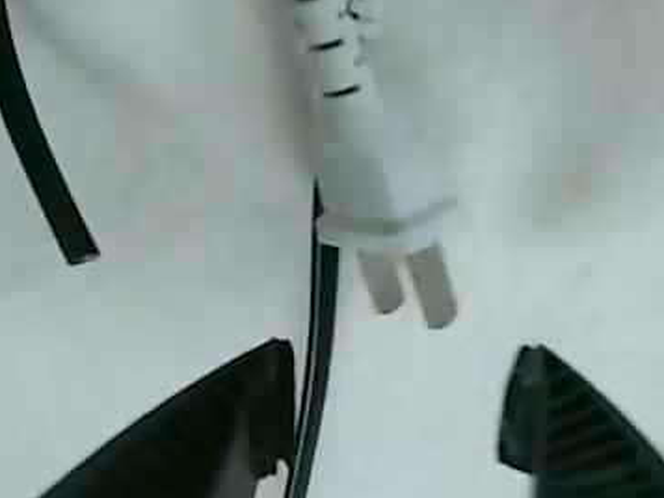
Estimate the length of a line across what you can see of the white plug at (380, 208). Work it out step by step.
Real size ≈ 5.1 cm
Endpoints: (305, 67), (444, 326)
Size in pixels = √((444 - 305)² + (326 - 67)²) = 294 px
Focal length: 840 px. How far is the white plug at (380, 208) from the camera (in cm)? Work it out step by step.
Depth = focal length · real size / size in pixels = 840 · 5.1 / 294 = 14.6 cm
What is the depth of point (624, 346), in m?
0.145
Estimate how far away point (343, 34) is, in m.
0.126
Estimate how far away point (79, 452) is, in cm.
17.5
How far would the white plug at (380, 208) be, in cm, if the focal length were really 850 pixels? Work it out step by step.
Depth = focal length · real size / size in pixels = 850 · 5.1 / 294 = 14.7 cm
